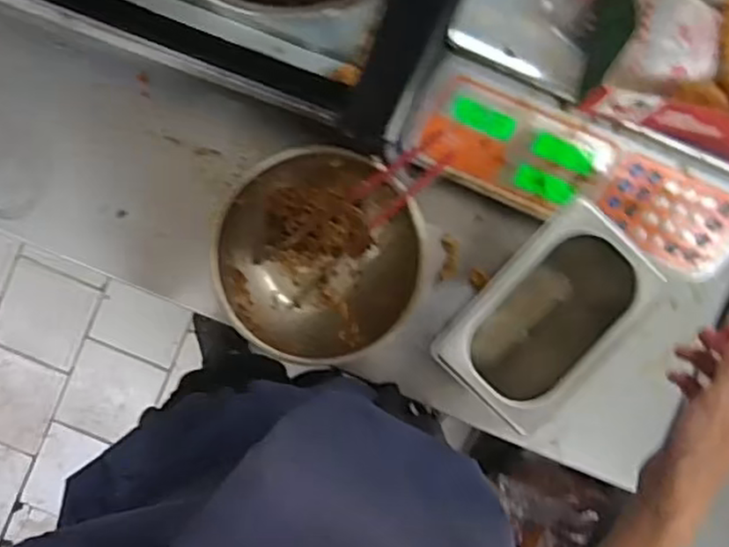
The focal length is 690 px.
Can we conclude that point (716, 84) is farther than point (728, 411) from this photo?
Yes

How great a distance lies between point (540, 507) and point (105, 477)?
91.8cm

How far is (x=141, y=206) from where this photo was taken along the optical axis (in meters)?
0.740

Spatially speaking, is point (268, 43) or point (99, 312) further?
point (99, 312)

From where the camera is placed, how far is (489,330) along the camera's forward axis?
2.277ft

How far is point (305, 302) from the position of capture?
0.703 meters

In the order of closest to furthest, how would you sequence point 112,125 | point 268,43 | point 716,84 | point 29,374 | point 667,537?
point 667,537, point 268,43, point 716,84, point 112,125, point 29,374

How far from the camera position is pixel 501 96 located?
0.637 m

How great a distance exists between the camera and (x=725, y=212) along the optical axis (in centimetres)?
66.4

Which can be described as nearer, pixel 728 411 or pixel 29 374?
pixel 728 411

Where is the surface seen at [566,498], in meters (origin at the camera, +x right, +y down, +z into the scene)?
(0.353, 0.396, 1.228)

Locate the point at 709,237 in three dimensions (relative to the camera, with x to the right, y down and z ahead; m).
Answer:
(0.316, -0.032, 0.674)

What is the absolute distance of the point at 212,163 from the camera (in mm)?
709

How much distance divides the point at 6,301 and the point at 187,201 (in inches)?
40.32

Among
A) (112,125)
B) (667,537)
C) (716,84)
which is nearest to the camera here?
(667,537)

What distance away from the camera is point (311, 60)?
21.91 inches

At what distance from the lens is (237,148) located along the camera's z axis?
0.702 m

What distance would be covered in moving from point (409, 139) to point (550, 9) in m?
0.161

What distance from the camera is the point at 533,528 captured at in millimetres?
1229

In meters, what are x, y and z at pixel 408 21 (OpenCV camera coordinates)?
(0.025, -0.152, 0.434)

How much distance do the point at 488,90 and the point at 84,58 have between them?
38.4cm

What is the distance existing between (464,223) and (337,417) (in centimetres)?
32.1
